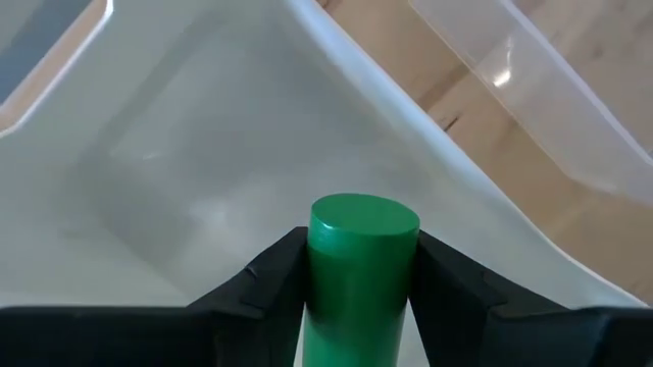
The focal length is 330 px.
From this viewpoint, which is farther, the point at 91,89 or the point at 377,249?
the point at 91,89

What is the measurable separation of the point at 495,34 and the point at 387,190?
3.40 inches

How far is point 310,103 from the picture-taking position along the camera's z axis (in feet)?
0.497

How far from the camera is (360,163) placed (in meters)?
0.155

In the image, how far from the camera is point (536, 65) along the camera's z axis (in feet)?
0.495

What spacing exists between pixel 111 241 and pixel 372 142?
0.134m

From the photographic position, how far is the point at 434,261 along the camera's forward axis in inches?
3.17

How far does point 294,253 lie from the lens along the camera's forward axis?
0.272 ft

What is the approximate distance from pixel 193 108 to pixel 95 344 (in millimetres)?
133

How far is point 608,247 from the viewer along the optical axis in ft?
0.534

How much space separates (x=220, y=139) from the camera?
0.154 metres

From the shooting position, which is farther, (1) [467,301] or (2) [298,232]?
(2) [298,232]

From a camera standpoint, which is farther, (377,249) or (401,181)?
(401,181)

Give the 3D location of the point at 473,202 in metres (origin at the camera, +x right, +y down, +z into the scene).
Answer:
(0.070, 0.008, 0.159)

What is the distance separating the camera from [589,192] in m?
0.159

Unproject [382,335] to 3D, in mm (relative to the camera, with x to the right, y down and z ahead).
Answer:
(14, 40, 88)

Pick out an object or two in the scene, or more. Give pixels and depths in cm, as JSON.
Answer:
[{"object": "green round block", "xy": [364, 256], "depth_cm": 8.1}]
